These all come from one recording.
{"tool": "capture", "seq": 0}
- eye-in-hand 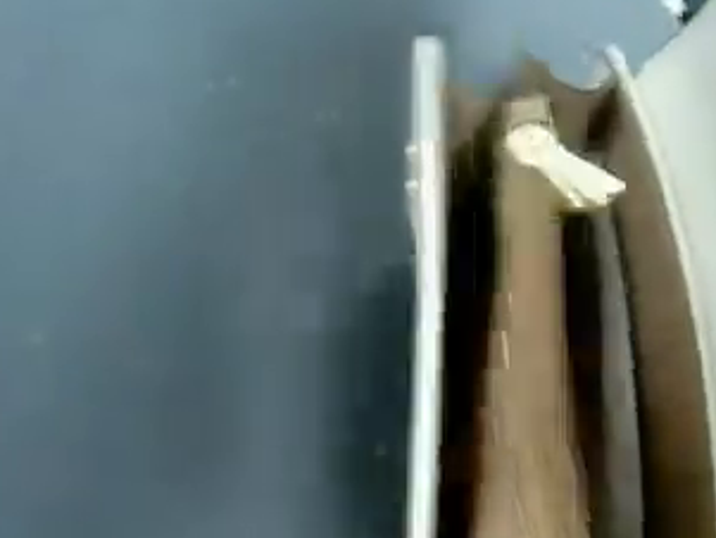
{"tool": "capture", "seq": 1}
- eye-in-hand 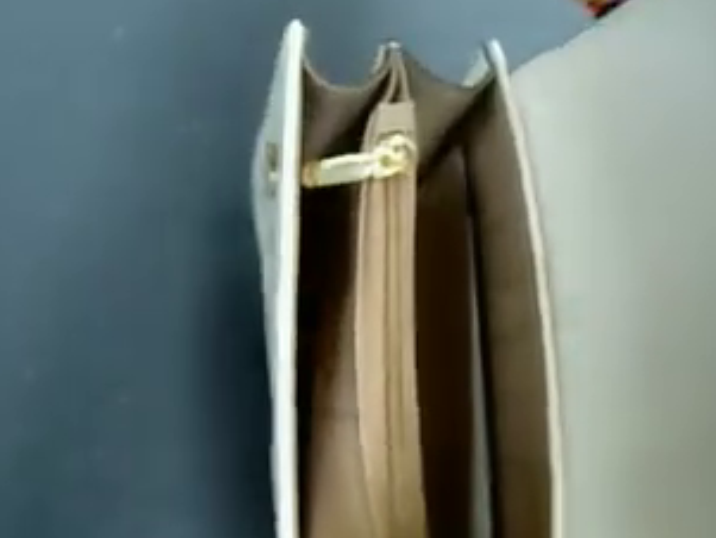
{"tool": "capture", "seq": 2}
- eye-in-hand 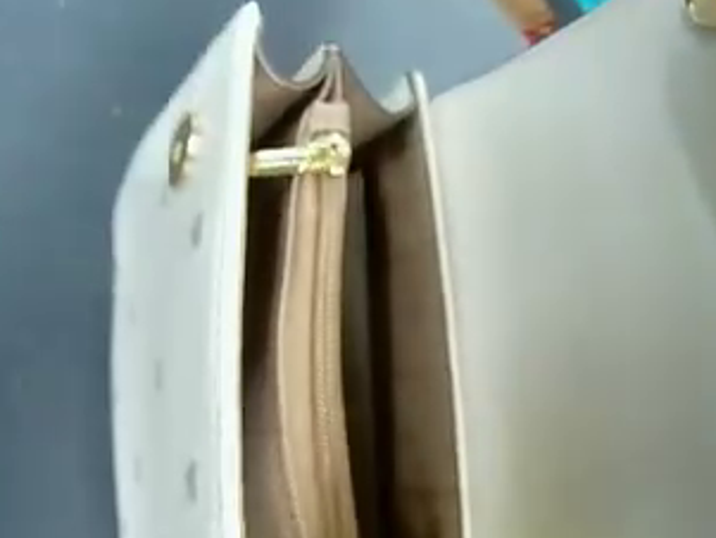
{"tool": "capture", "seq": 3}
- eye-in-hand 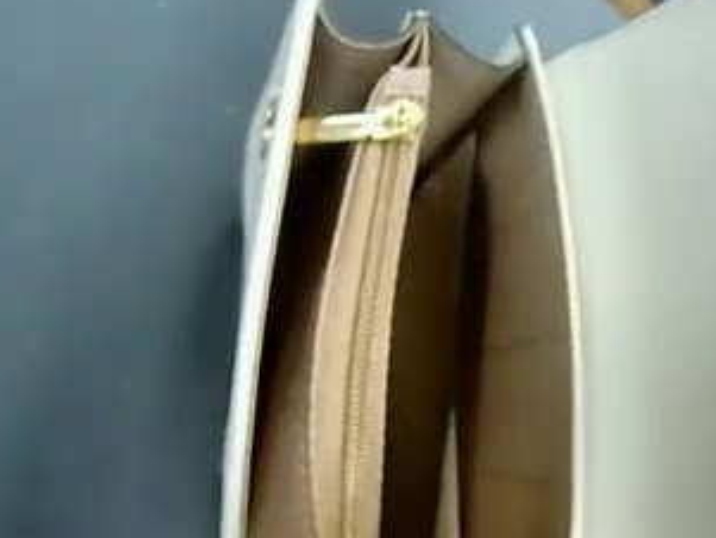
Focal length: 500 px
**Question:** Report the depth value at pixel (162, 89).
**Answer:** It's 20.8 cm away.

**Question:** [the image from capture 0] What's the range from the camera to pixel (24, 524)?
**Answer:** It's about 13.6 cm away.

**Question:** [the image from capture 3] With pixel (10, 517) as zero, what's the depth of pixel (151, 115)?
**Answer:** It's 7.3 cm farther away.

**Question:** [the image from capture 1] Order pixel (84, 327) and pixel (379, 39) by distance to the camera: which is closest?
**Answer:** Pixel (84, 327) is closest.

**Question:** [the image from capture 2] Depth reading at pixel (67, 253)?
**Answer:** Around 18.4 cm.

